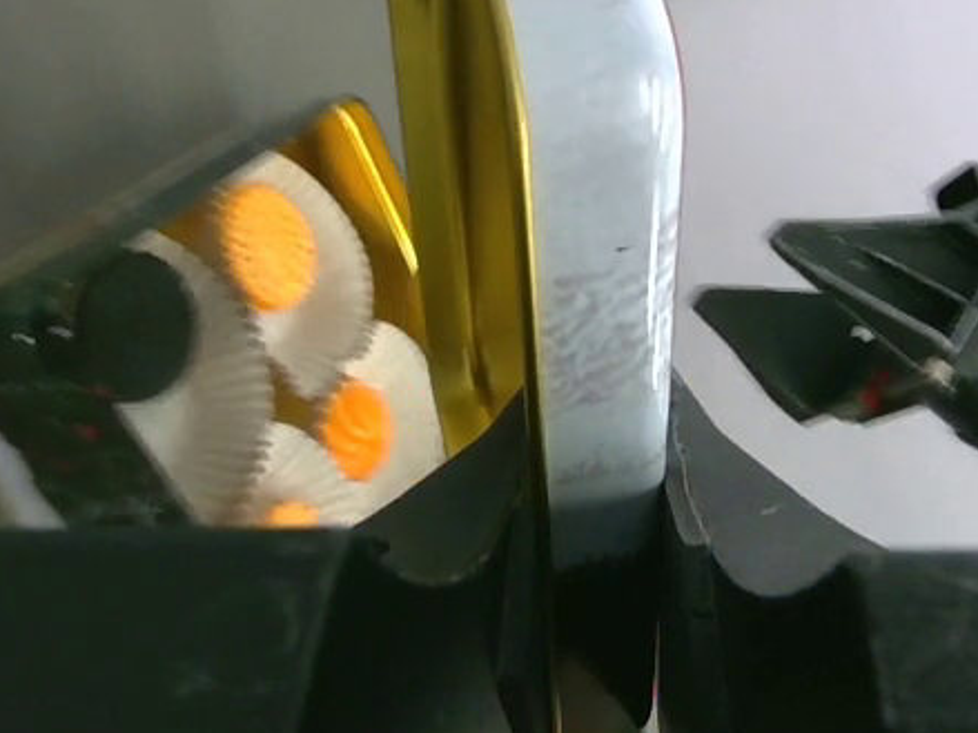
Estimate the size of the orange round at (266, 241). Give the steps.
True span ≈ 4.7 cm
Opposite edges: (251, 186), (286, 308)
Span in pixels = √((286 - 251)² + (308 - 186)²) = 127 px
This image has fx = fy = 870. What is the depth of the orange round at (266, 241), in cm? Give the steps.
Depth = focal length × true span / span in pixels = 870 × 4.7 / 127 = 32.2 cm
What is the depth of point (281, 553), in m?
0.034
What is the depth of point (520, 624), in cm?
7.0
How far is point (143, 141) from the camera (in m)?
0.301
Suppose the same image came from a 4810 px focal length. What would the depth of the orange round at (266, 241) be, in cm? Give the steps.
Depth = focal length × true span / span in pixels = 4810 × 4.7 / 127 = 178.0 cm
